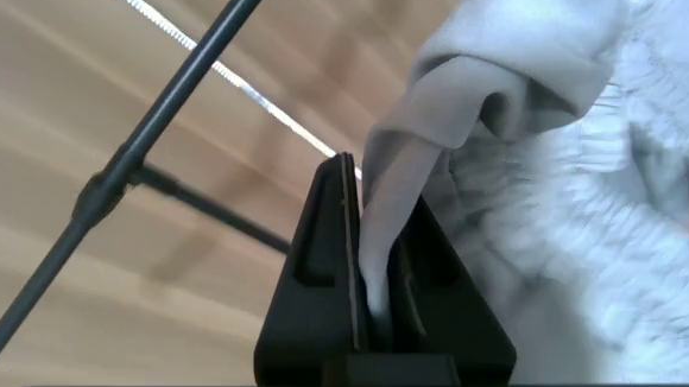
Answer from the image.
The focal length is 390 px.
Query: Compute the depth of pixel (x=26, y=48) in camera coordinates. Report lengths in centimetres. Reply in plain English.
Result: The estimated depth of pixel (x=26, y=48) from the camera is 47.7 centimetres.
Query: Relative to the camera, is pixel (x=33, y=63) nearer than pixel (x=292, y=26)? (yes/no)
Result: yes
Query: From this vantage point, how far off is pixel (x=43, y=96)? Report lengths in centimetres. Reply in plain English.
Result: From the lens, pixel (x=43, y=96) is about 50.8 centimetres away.
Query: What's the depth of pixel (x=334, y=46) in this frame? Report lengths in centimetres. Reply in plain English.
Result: Pixel (x=334, y=46) lies at roughly 67.3 centimetres from the camera.
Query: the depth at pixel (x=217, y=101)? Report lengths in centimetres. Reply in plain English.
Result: Looking through the camera, pixel (x=217, y=101) is about 60.9 centimetres away.
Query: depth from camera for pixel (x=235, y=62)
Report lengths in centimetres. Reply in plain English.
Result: The estimated depth of pixel (x=235, y=62) from the camera is 59.4 centimetres.
